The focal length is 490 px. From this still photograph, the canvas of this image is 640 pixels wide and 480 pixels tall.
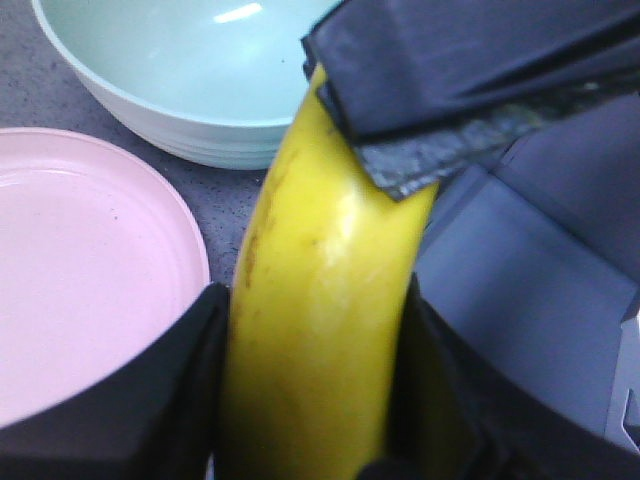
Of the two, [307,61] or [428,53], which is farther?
[307,61]

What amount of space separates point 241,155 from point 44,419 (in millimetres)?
182

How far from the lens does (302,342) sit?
0.323 ft

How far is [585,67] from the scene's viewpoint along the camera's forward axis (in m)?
0.078

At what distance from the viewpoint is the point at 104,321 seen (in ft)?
0.829

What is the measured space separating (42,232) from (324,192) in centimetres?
22.7

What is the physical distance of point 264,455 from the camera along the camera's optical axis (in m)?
0.102

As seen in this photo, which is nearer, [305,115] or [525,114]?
[525,114]

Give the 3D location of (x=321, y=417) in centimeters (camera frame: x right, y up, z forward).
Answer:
(0.0, -4.0, 9.9)

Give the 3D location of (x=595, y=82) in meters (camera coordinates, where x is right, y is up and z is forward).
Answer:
(0.043, 0.021, 0.078)

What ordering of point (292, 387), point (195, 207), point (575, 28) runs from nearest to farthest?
point (575, 28) < point (292, 387) < point (195, 207)

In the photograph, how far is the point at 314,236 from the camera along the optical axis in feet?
0.327

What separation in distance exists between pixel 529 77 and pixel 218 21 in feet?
1.004

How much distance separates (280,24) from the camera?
0.348 m

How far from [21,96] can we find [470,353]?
12.91 inches

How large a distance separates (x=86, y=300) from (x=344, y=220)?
0.205 meters

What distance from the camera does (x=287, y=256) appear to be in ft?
0.329

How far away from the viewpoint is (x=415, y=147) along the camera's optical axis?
0.093 m

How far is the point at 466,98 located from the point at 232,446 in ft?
0.280

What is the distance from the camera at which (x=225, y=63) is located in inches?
13.21

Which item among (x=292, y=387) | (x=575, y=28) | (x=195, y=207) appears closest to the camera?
(x=575, y=28)

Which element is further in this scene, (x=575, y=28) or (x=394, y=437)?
(x=394, y=437)

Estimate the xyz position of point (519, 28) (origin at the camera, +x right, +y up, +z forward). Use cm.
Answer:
(3.3, 3.1, 8.1)
